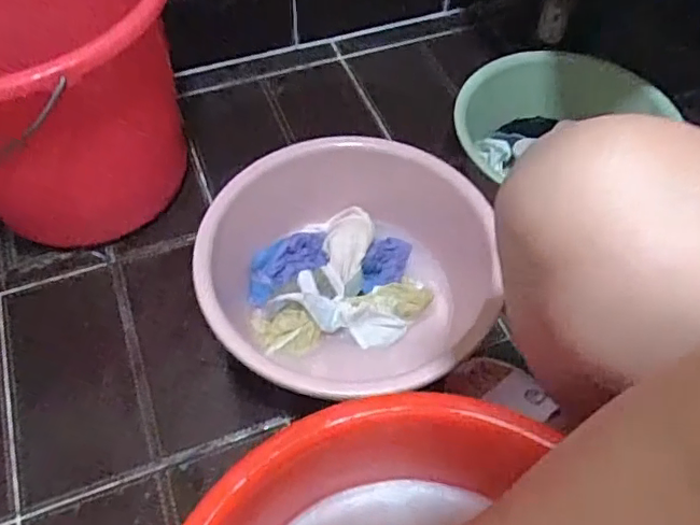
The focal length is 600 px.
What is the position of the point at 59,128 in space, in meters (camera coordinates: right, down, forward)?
(-0.357, -0.165, 0.741)

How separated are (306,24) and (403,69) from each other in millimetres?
245

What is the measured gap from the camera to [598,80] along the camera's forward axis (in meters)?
0.912

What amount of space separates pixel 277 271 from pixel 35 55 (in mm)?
521

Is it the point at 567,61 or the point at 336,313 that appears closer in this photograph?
the point at 336,313

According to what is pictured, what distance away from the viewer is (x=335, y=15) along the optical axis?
3.981 ft

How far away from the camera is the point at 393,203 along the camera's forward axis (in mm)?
822

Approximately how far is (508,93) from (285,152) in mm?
376

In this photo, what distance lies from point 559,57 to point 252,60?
51.4 cm

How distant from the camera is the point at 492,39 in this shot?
1168 mm

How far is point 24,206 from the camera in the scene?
0.773 m

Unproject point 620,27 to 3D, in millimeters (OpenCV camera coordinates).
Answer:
(489, -424, 1086)

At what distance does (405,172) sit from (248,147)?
442 millimetres

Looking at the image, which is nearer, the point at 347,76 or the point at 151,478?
the point at 151,478

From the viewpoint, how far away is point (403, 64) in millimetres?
1141

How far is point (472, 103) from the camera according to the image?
0.903m

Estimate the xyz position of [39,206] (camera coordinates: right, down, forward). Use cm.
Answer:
(-40.4, -7.3, 78.3)

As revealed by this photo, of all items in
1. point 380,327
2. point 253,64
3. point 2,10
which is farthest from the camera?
point 253,64

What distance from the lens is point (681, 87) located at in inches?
45.93

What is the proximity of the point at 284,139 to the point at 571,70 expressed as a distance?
0.503 meters

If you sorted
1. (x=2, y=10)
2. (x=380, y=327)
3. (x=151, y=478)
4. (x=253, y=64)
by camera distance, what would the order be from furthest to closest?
(x=253, y=64) > (x=2, y=10) > (x=380, y=327) > (x=151, y=478)

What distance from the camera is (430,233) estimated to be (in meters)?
0.846

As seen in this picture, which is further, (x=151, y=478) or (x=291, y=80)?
(x=291, y=80)
